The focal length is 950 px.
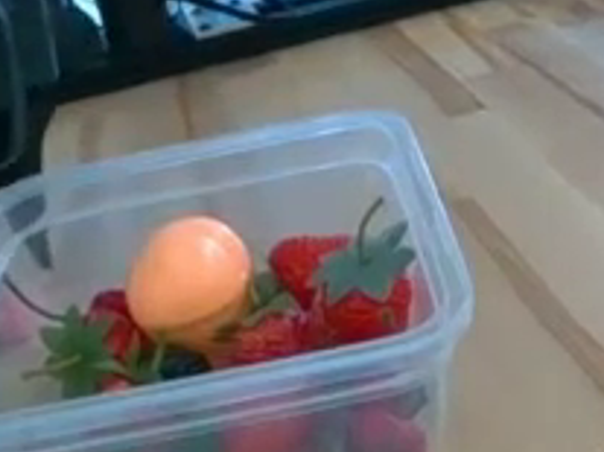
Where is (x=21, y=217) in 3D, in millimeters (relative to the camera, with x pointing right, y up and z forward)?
(-104, 2, 362)

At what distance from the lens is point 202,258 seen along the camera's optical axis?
0.995 feet

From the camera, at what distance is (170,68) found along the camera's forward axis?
0.723 meters

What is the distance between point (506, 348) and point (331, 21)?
0.444 meters

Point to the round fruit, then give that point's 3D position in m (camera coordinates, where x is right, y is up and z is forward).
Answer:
(188,275), at (-0.035, -0.016, 0.300)

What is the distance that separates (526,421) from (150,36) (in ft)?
1.612

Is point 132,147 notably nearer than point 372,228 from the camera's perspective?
No

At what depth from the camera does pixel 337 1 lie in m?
0.742

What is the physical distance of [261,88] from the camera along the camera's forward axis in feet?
2.163

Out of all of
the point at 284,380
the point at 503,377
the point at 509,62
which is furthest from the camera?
the point at 509,62

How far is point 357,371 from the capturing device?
0.234m

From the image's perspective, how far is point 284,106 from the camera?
0.621 metres

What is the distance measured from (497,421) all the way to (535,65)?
33.8cm

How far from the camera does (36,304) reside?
0.350 meters

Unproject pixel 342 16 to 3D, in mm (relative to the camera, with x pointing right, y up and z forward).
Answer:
(32, 155, 735)

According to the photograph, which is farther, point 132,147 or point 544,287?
point 132,147

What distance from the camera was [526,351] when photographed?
13.21 inches

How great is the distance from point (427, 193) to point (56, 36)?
0.166 meters
